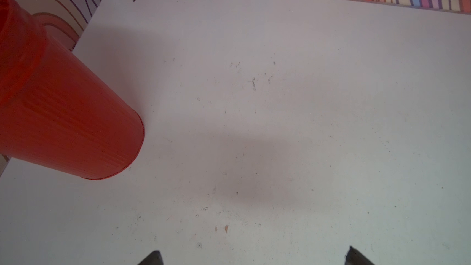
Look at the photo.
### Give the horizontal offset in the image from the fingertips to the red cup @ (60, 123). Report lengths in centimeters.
left: 16.0

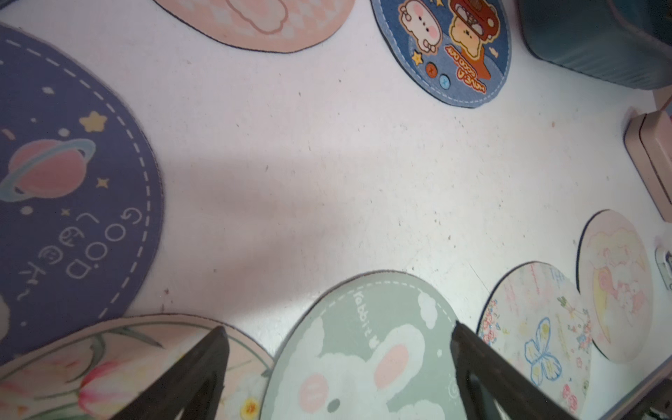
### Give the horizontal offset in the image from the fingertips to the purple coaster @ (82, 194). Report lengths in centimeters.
left: 13.3

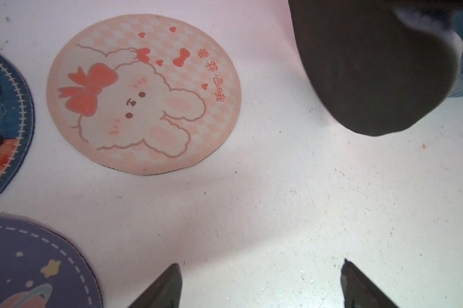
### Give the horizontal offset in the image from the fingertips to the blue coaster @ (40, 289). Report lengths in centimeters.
left: 15.6

